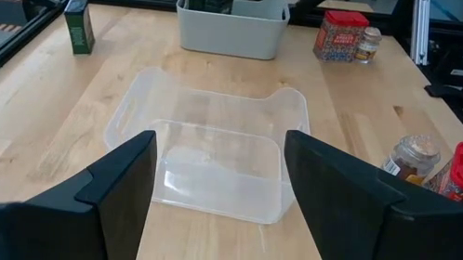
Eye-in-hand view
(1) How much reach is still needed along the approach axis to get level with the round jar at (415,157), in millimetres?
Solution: around 181 millimetres
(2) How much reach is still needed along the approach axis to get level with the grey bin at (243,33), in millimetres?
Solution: around 423 millimetres
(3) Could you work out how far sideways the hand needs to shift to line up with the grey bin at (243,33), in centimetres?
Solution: 8 centimetres to the right
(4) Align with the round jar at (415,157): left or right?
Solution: right
